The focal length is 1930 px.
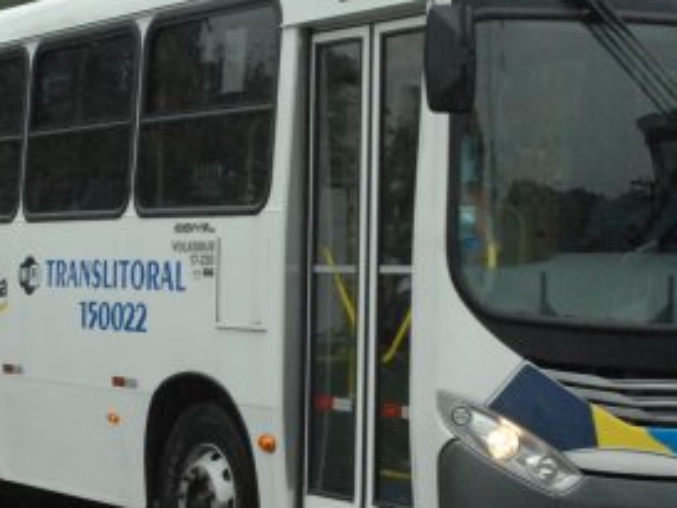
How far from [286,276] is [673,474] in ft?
6.69

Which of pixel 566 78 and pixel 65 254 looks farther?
pixel 65 254

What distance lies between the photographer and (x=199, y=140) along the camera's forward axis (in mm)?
9621

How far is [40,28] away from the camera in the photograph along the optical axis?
1128 cm

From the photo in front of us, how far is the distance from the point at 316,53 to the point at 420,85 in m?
0.91

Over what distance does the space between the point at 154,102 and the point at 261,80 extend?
3.50 feet

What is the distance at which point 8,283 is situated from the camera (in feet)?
37.6

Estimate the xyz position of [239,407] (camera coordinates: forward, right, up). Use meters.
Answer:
(9.10, -0.47, -0.72)

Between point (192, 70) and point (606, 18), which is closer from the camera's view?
point (606, 18)

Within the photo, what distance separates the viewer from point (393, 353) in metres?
8.15

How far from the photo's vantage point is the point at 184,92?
985 cm

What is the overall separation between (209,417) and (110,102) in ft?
6.65

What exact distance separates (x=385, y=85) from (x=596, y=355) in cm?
157

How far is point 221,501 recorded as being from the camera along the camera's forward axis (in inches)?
365

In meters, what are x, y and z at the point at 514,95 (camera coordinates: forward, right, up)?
(7.82, 0.71, 0.64)

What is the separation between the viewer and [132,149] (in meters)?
10.2

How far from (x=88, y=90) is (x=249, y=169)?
6.30 ft

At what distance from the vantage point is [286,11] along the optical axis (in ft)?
29.5

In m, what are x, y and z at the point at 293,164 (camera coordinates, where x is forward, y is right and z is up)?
(8.85, -0.20, 0.41)

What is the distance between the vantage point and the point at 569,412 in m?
7.65

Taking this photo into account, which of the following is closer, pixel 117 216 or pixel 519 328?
pixel 519 328
